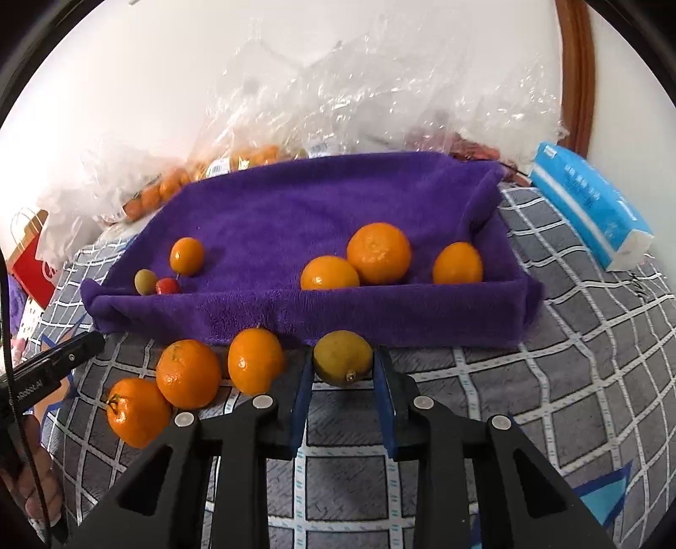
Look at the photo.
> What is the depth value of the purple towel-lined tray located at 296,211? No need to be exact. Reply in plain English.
Relative to the camera, the purple towel-lined tray located at 296,211 sits at a depth of 25 cm.
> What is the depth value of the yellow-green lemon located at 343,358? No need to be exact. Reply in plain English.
Relative to the camera, the yellow-green lemon located at 343,358 sits at a depth of 10 cm.
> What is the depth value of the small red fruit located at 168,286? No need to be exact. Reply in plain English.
Relative to the camera, the small red fruit located at 168,286 sits at a depth of 17 cm.
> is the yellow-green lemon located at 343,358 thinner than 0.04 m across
yep
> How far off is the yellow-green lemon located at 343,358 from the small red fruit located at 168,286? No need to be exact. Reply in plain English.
From the small red fruit located at 168,286 to the yellow-green lemon located at 343,358 it is 15 cm.
